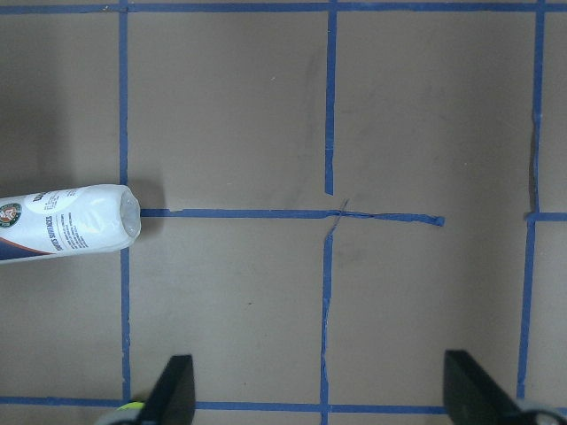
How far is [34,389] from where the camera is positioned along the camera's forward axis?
51.1 cm

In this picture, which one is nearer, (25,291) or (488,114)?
(488,114)

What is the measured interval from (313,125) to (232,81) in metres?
0.106

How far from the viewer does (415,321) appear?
492mm

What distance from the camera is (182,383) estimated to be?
13.1cm

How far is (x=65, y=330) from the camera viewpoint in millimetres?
504

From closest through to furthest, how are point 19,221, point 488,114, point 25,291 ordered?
point 19,221
point 488,114
point 25,291

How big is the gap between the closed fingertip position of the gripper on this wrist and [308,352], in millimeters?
356

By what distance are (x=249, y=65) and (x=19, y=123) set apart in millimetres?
281

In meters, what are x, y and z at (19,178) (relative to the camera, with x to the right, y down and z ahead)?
(-0.318, -0.043, 0.492)

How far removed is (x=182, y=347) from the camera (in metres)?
0.502

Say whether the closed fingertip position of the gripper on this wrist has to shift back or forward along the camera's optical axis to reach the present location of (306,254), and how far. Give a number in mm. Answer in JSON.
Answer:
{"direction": "forward", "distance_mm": 329}

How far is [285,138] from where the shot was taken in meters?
0.480

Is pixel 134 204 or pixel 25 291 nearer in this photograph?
pixel 134 204

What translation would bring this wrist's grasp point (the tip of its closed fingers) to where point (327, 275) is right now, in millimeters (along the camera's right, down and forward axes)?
(39, 16, 330)

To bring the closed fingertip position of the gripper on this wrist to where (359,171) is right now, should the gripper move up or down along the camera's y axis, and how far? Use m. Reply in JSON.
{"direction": "up", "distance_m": 0.107}

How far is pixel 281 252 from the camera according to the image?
49.0cm

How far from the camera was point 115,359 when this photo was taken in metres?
0.505

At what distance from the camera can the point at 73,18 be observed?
0.476 metres

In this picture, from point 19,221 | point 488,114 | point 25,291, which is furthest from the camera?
point 25,291

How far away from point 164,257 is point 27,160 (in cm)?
20.0

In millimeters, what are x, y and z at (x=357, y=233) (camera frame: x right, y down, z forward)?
(86, 23, 486)

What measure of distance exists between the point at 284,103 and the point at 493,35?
248 millimetres

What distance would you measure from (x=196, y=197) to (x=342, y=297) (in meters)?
0.210

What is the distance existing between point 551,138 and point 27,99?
2.008 feet

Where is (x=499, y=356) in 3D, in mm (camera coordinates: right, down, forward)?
(257, 171, 492)

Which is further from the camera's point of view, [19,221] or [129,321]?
[129,321]
